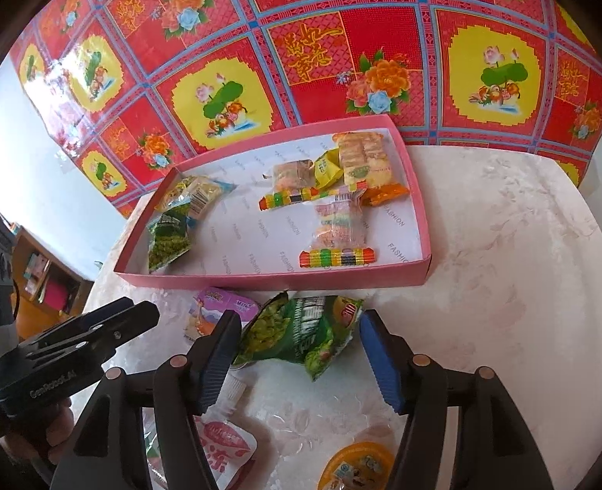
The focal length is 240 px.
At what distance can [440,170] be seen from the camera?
0.185 meters

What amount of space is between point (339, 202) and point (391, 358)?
10.5 centimetres

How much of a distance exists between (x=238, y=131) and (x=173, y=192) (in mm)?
108

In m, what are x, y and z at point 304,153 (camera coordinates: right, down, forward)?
(0.004, -0.101, 0.249)

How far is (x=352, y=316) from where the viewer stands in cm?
11.8

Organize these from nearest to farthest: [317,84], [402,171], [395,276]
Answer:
[395,276], [402,171], [317,84]

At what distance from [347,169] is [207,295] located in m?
0.143

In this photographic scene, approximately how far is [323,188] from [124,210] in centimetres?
44.3

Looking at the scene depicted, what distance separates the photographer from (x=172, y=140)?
10.27 inches

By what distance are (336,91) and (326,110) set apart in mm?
25

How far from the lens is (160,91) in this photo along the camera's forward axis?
200mm

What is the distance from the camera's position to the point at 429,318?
0.123 m

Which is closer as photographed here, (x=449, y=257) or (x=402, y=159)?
(x=449, y=257)

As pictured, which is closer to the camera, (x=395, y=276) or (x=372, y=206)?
(x=395, y=276)

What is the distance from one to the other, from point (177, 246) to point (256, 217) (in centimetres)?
7.7

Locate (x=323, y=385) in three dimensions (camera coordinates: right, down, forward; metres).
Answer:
(0.013, 0.080, 0.119)

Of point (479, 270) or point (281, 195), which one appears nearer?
point (479, 270)

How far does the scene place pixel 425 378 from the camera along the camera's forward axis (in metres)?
0.061

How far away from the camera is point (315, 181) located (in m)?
0.202

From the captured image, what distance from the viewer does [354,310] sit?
12.2cm

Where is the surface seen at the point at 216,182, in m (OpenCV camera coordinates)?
(-0.103, -0.077, 0.272)

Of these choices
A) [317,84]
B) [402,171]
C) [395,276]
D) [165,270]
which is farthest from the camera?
[165,270]

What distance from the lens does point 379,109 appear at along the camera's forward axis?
0.659ft
